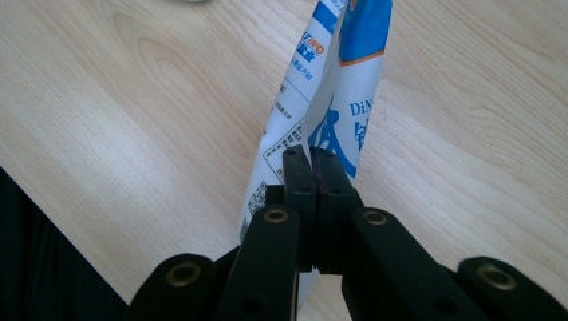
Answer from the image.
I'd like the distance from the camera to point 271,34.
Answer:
0.229 metres
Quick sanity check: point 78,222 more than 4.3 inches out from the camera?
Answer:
Yes
